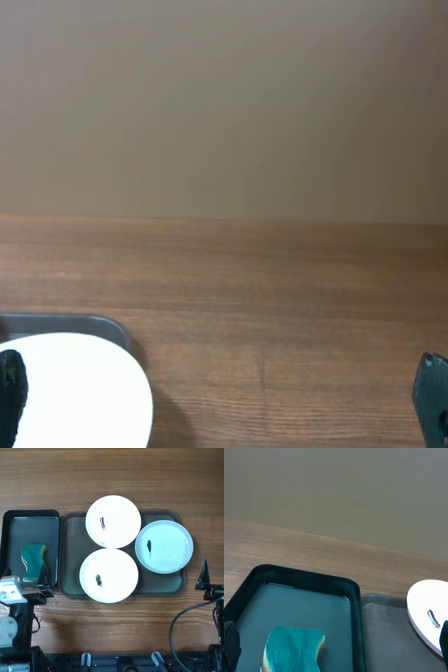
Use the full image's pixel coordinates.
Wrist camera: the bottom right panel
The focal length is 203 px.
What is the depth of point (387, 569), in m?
0.52
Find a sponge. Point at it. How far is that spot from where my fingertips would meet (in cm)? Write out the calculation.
Where the fingertips would meet: pixel (337, 631), depth ≈ 9.5 cm
Sponge: pixel (293, 646), depth ≈ 24.0 cm
Forward = object depth − fingertip depth = 24.0 − 9.5 = 14.5 cm
Right of the fingertips ≈ -5.4 cm
Down from the fingertips ≈ 6.9 cm
Straight-line distance = √(forward² + right² + down²) = √(14.5² + (-5.4)² + 6.9²) = 16.9 cm
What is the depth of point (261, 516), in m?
0.61
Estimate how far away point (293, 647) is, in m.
0.24
